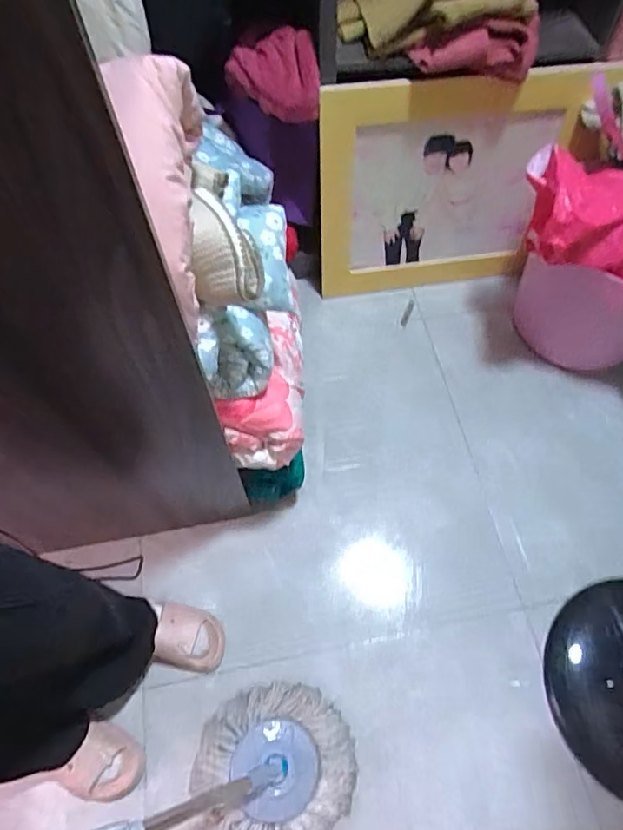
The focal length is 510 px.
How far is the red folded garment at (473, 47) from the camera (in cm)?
102.8
